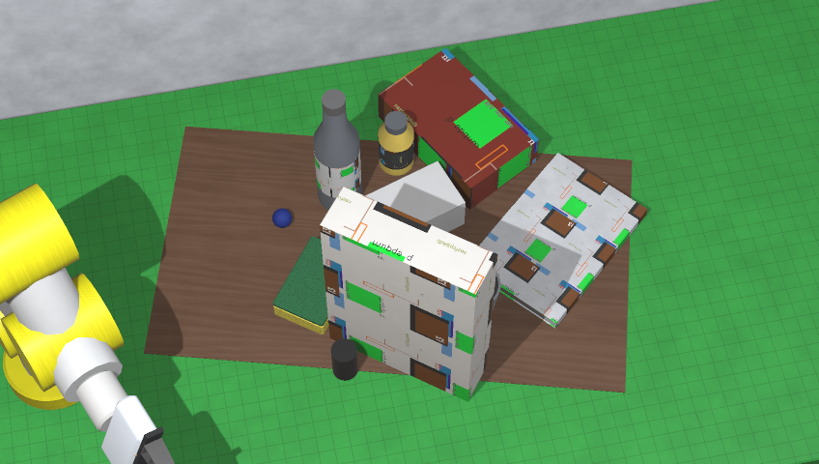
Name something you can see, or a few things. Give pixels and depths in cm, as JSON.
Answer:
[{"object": "box", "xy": [461, 127], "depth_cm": 231.7}, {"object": "bottle", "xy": [396, 144], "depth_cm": 228.2}]

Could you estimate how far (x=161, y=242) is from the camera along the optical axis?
2.295 m

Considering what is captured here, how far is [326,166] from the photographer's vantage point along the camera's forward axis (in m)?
2.218

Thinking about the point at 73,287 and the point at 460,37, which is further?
the point at 460,37

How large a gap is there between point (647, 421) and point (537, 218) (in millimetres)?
316

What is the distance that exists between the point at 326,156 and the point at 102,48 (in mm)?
552

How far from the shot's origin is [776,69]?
2435mm

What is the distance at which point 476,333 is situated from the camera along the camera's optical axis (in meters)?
2.032

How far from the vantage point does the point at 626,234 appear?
2.282m

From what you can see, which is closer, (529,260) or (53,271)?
(53,271)

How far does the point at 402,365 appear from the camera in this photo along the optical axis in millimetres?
2184

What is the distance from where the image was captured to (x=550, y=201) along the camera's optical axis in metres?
2.307

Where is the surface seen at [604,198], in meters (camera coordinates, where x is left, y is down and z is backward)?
(-0.263, -0.045, -2.309)

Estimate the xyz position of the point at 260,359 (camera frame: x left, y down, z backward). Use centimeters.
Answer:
(19.3, 16.4, -220.9)

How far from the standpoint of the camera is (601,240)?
2.278m

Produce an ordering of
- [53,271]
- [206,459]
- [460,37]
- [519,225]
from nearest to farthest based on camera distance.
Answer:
[53,271], [206,459], [519,225], [460,37]

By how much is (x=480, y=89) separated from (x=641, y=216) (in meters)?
0.281

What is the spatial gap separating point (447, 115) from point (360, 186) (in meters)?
0.154
